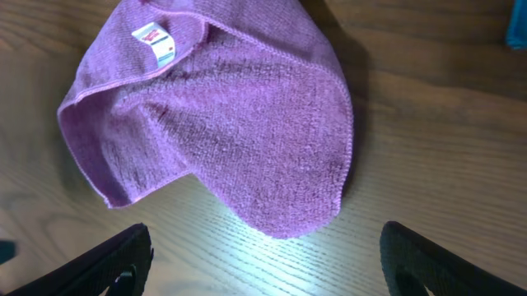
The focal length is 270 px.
[request] Hey, is the hand aimed at the cloth @ (x=233, y=116) to within about 5cm?
[reply] Yes
[request] Tell me the distance from the camera to the cloth @ (x=233, y=116).
[reply] 21.4cm
